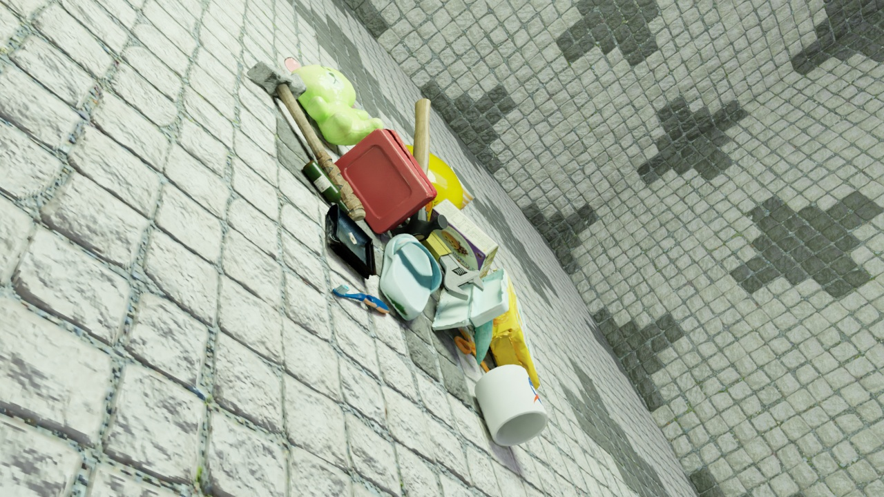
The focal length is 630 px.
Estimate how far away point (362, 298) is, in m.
0.86
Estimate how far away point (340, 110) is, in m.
1.18
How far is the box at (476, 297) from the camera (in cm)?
113.3
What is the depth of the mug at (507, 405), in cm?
100.7
